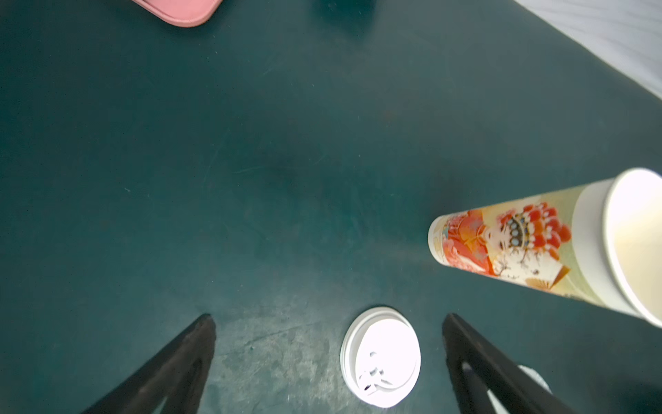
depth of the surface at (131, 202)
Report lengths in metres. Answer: The depth is 0.219 metres.
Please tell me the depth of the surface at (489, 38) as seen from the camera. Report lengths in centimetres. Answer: 37.4 centimetres or so.
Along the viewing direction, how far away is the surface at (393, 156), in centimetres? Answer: It's 29.9 centimetres away.
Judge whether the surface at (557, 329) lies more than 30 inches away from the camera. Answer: no
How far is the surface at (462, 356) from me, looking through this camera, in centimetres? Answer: 8.1 centimetres.
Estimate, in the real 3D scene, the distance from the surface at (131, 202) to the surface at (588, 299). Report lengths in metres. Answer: About 0.366 metres apart.
